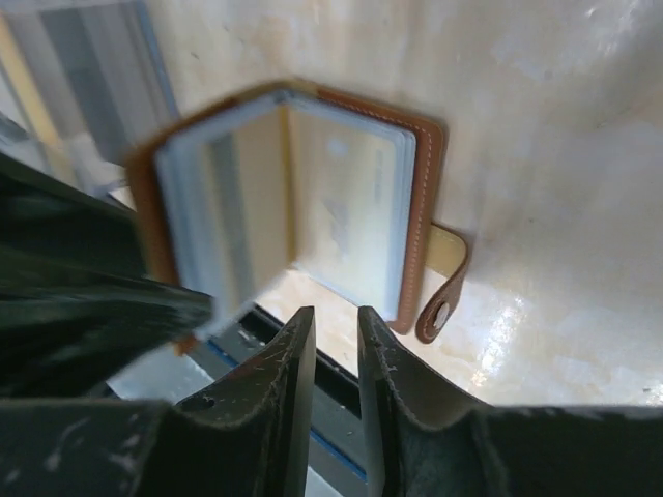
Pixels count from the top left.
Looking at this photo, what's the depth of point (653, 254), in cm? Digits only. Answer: 12.5
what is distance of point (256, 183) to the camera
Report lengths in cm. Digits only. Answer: 19.3
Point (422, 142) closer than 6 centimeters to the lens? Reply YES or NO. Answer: NO
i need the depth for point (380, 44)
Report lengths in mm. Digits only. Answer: 153
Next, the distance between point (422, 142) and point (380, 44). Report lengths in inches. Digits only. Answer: 1.4
